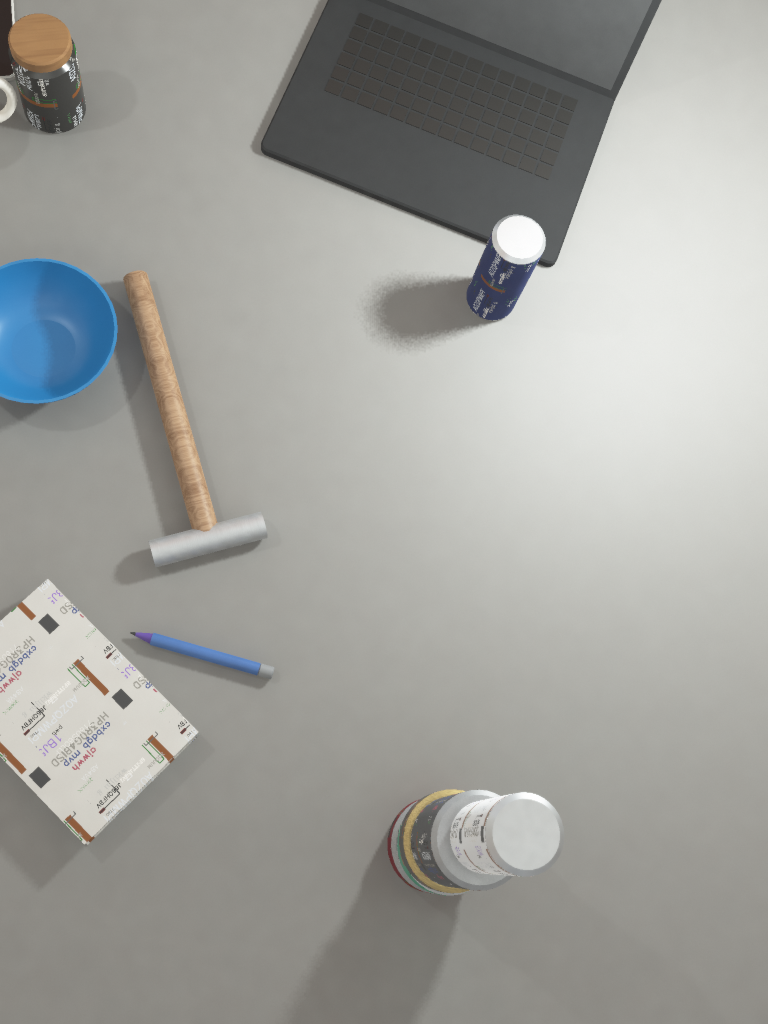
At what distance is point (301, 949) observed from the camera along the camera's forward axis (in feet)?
3.491

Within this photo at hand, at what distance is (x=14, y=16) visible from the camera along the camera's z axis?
1.285 meters

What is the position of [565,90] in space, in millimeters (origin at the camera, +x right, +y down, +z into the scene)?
(204, -474, 1339)

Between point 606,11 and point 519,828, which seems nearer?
point 519,828

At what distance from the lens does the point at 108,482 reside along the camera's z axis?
1.159 metres

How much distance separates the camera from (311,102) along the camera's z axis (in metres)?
1.292

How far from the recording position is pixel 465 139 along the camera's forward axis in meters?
1.303

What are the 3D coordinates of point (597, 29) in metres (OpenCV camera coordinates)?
(0.231, -0.523, 1.289)

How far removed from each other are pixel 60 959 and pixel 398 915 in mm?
299

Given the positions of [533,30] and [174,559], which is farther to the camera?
[533,30]

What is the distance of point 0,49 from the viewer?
1.265 meters

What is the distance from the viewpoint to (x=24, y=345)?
118.2 centimetres

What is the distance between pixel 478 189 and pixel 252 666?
570mm

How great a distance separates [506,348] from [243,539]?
350 millimetres

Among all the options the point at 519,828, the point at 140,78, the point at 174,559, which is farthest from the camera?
the point at 140,78

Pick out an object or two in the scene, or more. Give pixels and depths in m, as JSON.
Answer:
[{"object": "can", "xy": [505, 266], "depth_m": 1.146}, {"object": "jar", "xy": [47, 73], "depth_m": 1.160}]

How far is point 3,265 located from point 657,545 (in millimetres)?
707

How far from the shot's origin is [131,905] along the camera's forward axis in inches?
41.57
